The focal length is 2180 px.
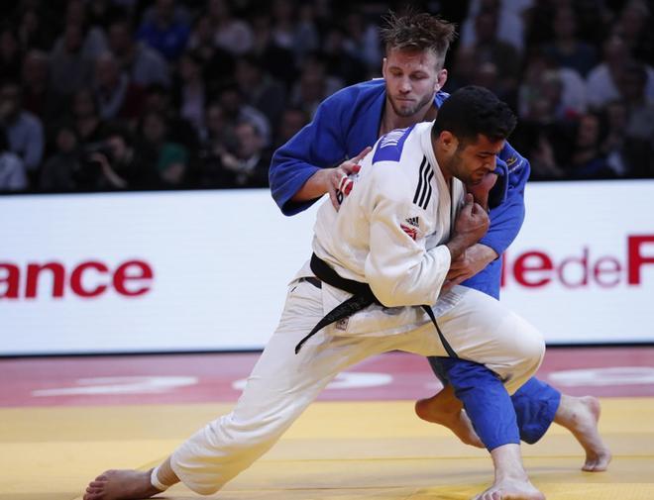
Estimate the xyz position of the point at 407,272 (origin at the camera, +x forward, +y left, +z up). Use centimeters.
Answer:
(650, -24, -7)

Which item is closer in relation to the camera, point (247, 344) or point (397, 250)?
point (397, 250)

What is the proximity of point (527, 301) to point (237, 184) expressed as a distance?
7.37 ft

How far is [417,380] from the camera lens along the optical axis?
12852mm

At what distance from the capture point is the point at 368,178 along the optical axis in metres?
6.68

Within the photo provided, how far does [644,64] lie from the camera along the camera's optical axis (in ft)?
63.3

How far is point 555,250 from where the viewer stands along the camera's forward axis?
14484mm

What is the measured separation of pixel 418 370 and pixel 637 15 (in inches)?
273

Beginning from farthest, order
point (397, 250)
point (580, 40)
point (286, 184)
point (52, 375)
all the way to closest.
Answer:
point (580, 40) > point (52, 375) > point (286, 184) > point (397, 250)

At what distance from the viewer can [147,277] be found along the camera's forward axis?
14875 mm

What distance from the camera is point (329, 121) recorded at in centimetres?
798

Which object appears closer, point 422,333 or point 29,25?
point 422,333

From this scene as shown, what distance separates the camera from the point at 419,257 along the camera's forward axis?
6562 mm

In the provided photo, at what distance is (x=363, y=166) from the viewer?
692cm

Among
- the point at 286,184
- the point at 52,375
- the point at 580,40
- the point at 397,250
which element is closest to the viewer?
the point at 397,250

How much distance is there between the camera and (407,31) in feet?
24.7

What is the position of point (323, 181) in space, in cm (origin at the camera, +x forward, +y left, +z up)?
(757, 1, 24)

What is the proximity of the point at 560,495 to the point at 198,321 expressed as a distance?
7779mm

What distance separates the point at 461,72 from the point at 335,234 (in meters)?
11.9

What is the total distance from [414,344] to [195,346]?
24.6 ft

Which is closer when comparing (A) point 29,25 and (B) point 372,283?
(B) point 372,283

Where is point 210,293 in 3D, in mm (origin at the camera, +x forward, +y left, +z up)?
(14820, 791, -296)

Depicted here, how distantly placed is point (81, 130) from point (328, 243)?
462 inches
